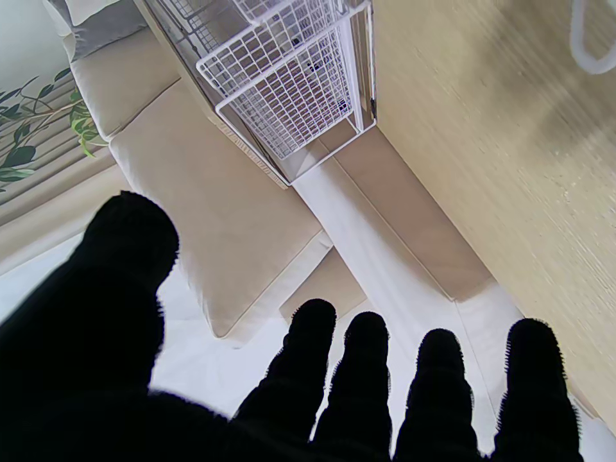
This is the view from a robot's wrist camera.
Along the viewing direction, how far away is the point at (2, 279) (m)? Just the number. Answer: 0.601
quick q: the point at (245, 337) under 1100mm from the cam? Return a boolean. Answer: true
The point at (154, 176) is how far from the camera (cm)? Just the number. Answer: 58.5
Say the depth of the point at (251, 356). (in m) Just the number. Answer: 0.542
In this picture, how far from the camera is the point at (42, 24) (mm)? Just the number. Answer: 688
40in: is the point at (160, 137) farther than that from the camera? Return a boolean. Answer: false
